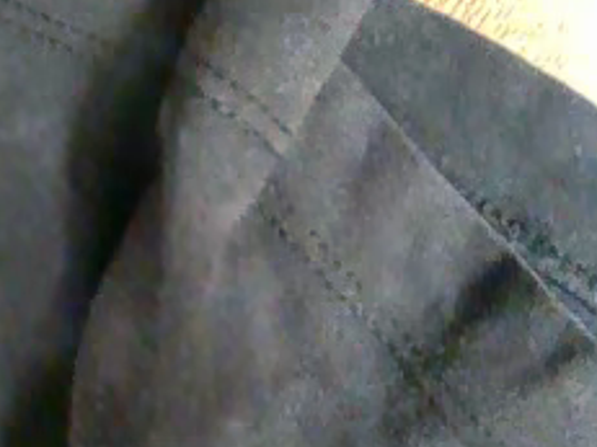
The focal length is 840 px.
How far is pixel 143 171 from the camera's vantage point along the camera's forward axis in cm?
13.7

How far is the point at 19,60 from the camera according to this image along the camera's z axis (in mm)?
132

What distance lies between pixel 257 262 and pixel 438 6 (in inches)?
1.86

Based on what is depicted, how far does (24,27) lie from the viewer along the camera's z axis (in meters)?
0.131

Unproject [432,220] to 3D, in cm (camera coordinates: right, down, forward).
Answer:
(2.0, 0.0, 13.8)

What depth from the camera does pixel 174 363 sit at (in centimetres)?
14.0

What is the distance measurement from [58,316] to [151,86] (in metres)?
0.043

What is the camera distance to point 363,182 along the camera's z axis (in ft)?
0.442

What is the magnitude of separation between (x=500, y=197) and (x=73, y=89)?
6.9 centimetres

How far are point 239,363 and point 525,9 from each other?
0.069 metres

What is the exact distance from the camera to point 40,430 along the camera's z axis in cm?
14.7

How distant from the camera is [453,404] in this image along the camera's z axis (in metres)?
0.146

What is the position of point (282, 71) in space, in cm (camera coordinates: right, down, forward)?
(-0.3, -2.3, 12.8)

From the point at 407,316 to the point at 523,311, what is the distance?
0.017m

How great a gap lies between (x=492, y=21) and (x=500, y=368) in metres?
0.054

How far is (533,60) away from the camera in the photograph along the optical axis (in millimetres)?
135

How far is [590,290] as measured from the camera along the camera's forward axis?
0.143 m

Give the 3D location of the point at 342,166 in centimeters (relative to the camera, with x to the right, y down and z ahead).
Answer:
(0.6, -0.9, 13.4)
